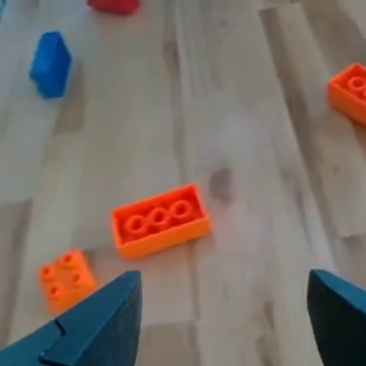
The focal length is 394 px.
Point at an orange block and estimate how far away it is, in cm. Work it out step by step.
Location: (162, 220)
Edge pixels: (114, 237), (203, 207)
Size in pixels = √((203 - 114)² + (237 - 207)²) = 94 px
Actual size ≈ 6.4 cm
Depth = focal length × actual size / size in pixels = 394 × 6.4 / 94 = 26.8 cm
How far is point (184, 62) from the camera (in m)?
0.39
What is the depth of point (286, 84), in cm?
34.9
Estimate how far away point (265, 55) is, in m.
0.38
